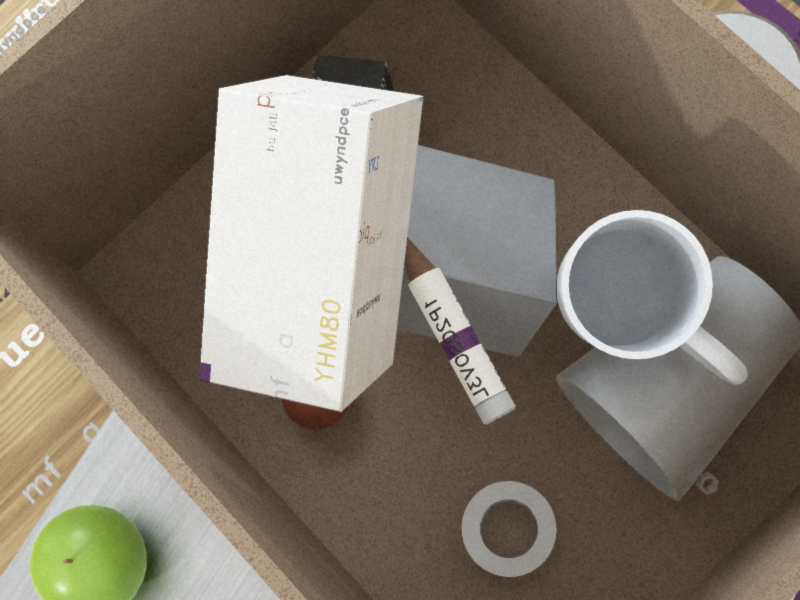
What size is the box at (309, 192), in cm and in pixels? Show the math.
Physical size ≈ 14.3 cm
Edges: (286, 399), (322, 81)
Size in pixels = √((322 - 286)² + (399 - 81)²) = 320 px
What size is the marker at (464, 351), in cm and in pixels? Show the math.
Physical size ≈ 9.3 cm
Edges: (406, 244), (500, 416)
Size in pixels = √((500 - 406)² + (416 - 244)²) = 196 px
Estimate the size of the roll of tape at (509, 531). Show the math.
Physical size ≈ 5.1 cm
Edges: (509, 481), (509, 576)
Size in pixels = 576 - 481 = 95 px
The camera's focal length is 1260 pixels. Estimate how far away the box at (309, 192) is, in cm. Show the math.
Depth = focal length · physical size / size in pixels = 1260 · 14.3 / 320 = 56.3 cm
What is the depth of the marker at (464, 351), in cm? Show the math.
Depth = focal length · physical size / size in pixels = 1260 · 9.3 / 196 = 59.8 cm
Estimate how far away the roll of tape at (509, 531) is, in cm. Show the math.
Depth = focal length · physical size / size in pixels = 1260 · 5.1 / 95 = 67.6 cm
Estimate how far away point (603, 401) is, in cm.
63.7
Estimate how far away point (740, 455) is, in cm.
71.2
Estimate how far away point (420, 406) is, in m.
0.734
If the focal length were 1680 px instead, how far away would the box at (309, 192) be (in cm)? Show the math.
Depth = focal length · physical size / size in pixels = 1680 · 14.3 / 320 = 75.1 cm
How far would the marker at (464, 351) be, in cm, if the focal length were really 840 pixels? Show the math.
Depth = focal length · physical size / size in pixels = 840 · 9.3 / 196 = 39.9 cm
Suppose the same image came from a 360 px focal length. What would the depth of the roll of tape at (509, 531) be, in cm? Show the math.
Depth = focal length · physical size / size in pixels = 360 · 5.1 / 95 = 19.3 cm
